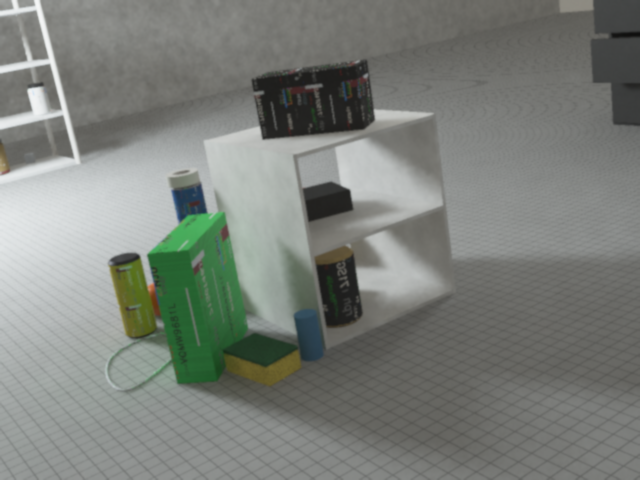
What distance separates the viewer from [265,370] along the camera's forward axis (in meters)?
1.079

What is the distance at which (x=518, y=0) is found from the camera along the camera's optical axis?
580.7 cm

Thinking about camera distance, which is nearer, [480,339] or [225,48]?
[480,339]

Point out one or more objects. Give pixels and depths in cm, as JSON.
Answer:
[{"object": "cylinder", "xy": [308, 335], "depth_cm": 112.9}, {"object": "can", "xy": [132, 295], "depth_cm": 129.6}]

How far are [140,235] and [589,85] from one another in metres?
1.787

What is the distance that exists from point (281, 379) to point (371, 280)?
343 millimetres

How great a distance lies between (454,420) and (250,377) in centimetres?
30.7

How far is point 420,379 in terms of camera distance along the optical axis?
3.415ft

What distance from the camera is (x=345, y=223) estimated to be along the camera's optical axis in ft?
4.060

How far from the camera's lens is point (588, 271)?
129.0 cm

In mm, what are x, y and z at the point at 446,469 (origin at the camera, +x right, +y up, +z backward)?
(133, -241, -848)

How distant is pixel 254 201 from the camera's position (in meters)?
1.219

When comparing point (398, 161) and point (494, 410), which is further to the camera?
point (398, 161)

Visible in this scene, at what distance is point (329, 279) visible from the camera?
119.3cm

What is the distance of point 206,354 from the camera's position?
1.115 meters

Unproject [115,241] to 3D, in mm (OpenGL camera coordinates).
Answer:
(-484, -4, -1913)

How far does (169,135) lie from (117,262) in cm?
214.7
